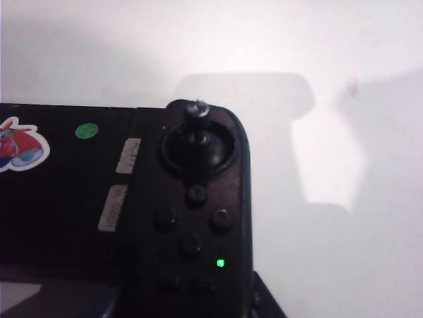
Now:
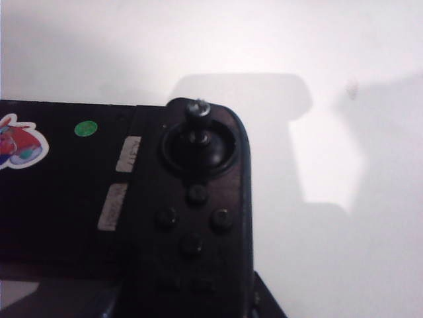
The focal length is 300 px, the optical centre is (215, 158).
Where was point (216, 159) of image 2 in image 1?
[216, 159]
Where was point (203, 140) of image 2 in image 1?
[203, 141]
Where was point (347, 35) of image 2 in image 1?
[349, 33]
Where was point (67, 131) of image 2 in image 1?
[68, 133]
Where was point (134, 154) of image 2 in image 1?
[134, 155]
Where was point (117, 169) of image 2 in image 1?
[117, 171]
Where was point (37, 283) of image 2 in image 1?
[38, 285]
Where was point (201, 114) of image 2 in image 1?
[200, 115]
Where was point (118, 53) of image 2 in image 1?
[119, 55]
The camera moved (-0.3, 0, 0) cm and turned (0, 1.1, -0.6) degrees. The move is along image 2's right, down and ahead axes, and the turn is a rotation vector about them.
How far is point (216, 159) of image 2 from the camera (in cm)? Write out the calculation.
Match in image 1: (216, 159)
Lens distortion: small
Corrected for the turn = (216, 159) rotated by (0, -1.1, 0.6) degrees = (210, 159)
Disparity in x = 210 − 216 = -6 px, too small to triangulate
Depth by eye ≈ 11.3 cm
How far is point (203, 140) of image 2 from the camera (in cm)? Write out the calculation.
Match in image 1: (203, 141)
Lens distortion: small
Corrected for the turn = (203, 141) rotated by (0, -1.1, 0.6) degrees = (197, 141)
Disparity in x = 197 − 203 = -6 px, too small to triangulate
Depth by eye ≈ 11.5 cm
